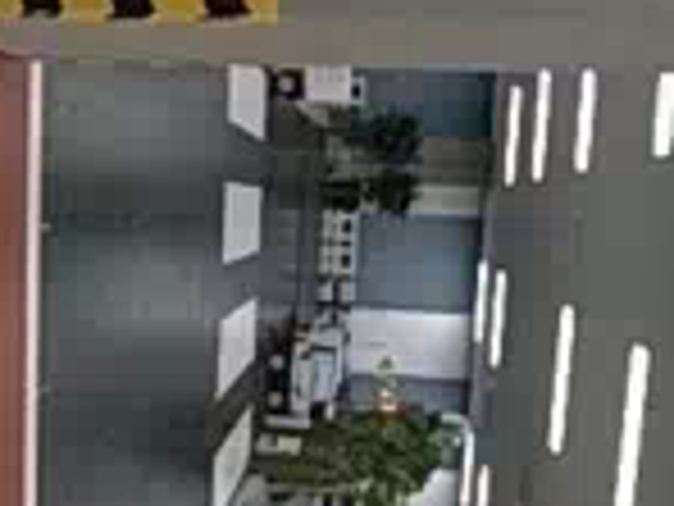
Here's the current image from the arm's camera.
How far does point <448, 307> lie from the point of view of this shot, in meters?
Roughly 13.38 m
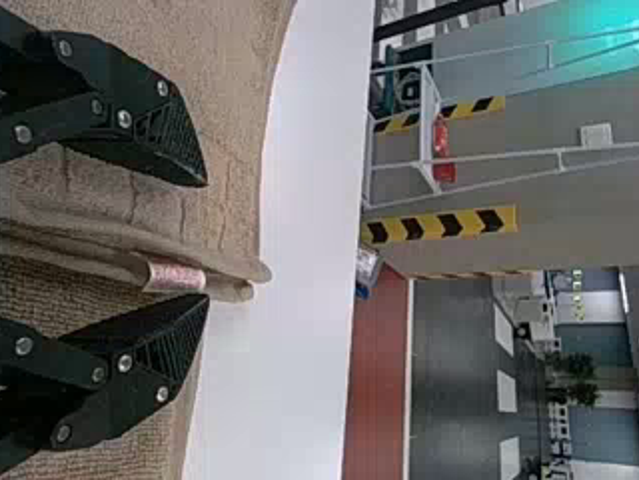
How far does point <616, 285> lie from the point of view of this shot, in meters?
Roughly 10.74 m
